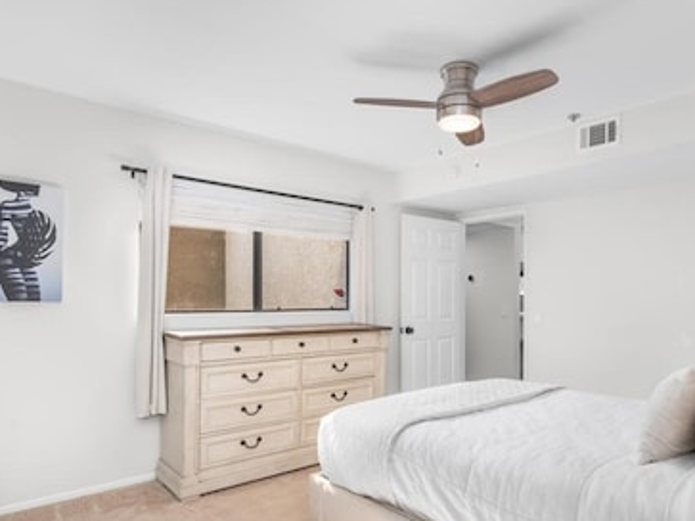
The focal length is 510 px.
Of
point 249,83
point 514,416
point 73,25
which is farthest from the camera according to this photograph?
point 249,83

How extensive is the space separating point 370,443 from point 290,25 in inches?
78.3

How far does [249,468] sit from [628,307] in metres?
3.27

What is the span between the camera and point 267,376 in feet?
12.2

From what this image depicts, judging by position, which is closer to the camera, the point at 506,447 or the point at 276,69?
the point at 506,447

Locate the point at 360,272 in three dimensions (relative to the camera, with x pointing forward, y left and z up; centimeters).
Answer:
(480, -16, -13)

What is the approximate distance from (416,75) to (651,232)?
2.41m

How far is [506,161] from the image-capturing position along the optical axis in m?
4.04

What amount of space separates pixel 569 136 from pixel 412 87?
1.30m

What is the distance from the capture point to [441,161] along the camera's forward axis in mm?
4631

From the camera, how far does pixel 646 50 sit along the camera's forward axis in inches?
100

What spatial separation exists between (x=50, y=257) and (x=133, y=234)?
0.52m

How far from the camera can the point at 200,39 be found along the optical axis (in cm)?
278

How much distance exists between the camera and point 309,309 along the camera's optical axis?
4.58 m

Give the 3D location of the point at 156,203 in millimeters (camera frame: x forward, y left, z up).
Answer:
(3742, 1281, 366)

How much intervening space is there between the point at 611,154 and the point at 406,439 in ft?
8.21

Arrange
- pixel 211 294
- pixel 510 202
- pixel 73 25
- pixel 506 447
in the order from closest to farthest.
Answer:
pixel 506 447, pixel 73 25, pixel 211 294, pixel 510 202

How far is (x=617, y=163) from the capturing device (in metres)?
3.45

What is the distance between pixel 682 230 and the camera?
12.2ft

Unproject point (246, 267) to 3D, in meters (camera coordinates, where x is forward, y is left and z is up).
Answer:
(4.28, 0.79, -0.07)

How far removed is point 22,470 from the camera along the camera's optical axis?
3.27 metres

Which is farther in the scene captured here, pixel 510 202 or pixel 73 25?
pixel 510 202

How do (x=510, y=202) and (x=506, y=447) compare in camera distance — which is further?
(x=510, y=202)
